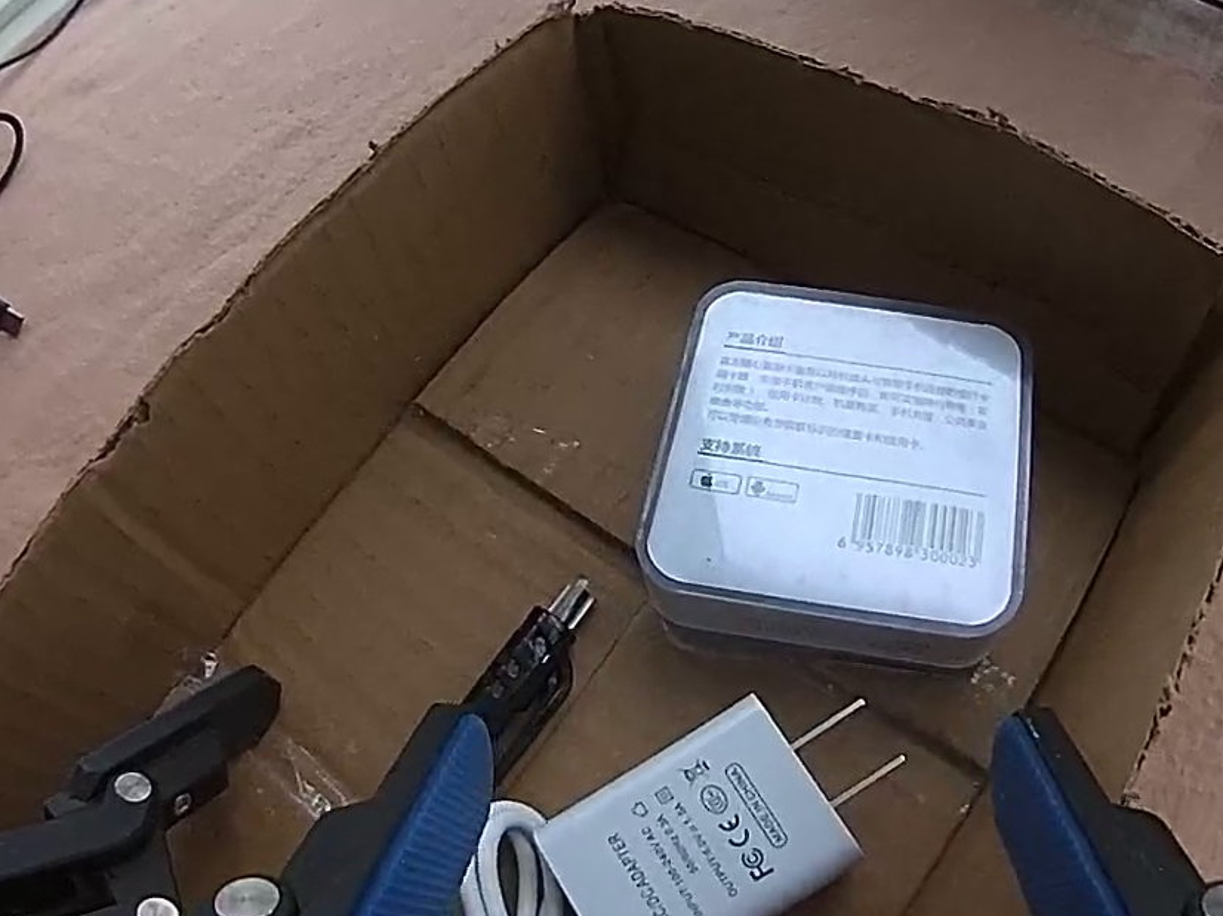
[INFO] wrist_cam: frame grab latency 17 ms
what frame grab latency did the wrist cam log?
The log shows a frame grab latency of 17 ms.
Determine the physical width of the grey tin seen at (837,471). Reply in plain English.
Something like 7.0 cm.
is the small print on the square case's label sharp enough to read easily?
No, the small print is soft and blurry, so it's hard to make out.
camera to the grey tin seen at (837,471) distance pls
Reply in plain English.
Around 16.6 cm.
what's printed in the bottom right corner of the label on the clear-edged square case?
a barcode with digits under it
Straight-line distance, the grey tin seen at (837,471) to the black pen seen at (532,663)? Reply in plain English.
They're about 6.9 cm apart.
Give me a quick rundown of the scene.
An open cardboard box sits on a pinkish-brown surface, seen from above with blue-tipped gripper fingers reaching in. Inside are a square case with a white printed label, a white plug adapter, a coiled white cable and a slim black item with a silver tip. Bits of dark cable show at the left edge, outside the box.
